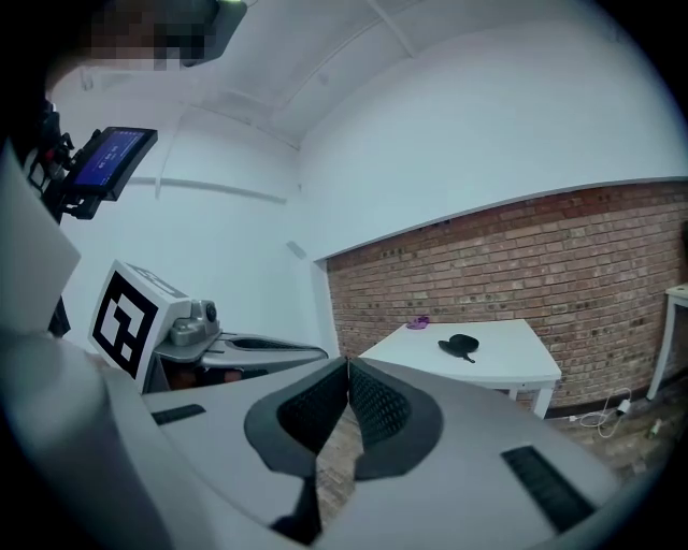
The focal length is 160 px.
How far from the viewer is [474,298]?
0.871 m

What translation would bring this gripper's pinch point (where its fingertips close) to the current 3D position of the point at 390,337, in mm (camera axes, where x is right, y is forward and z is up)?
(277, 862, -330)

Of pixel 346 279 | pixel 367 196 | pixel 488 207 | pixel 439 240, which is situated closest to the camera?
pixel 488 207

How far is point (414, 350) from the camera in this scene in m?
0.735

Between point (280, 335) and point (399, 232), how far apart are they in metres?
1.410

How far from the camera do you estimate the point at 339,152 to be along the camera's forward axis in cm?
136.9

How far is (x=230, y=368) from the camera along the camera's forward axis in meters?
0.090

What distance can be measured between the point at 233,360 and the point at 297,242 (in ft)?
5.630

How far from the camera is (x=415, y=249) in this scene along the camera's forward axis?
3.700ft

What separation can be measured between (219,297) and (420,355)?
1480 mm

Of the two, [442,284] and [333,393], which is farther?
[442,284]

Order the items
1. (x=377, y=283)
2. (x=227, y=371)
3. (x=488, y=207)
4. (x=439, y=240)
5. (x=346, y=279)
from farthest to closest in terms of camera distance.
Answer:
1. (x=346, y=279)
2. (x=377, y=283)
3. (x=439, y=240)
4. (x=488, y=207)
5. (x=227, y=371)

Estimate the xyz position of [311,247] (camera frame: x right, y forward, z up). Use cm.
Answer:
(-38.9, 169.4, 31.4)

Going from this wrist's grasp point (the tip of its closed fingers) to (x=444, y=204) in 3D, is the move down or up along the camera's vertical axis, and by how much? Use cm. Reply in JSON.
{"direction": "up", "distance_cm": 48.7}

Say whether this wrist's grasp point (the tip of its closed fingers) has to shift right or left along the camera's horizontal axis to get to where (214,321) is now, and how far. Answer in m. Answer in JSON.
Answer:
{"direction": "left", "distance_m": 0.123}

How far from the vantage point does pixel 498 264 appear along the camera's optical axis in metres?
0.769

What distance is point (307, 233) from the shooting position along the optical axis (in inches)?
68.13

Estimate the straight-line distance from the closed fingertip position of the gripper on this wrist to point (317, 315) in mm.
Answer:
1591

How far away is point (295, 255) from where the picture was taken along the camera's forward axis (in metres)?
1.715

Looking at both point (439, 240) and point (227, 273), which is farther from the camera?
point (227, 273)

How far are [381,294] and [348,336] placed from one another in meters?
0.601

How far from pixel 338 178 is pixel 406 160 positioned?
67.7 centimetres

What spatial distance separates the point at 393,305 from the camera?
126.3 cm

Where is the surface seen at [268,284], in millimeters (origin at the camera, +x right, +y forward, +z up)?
(-763, 1468, -68)

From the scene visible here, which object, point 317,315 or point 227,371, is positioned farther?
point 317,315

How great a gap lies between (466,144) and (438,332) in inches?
46.16

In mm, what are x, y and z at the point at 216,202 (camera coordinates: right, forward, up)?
(-1185, 1160, 675)
